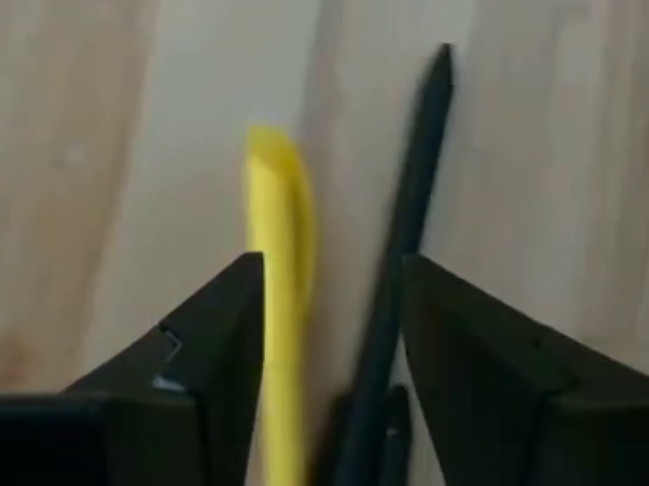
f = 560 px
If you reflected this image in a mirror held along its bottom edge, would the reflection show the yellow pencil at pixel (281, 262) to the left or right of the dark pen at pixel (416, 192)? left
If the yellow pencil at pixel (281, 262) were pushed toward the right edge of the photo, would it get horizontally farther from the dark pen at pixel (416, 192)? no
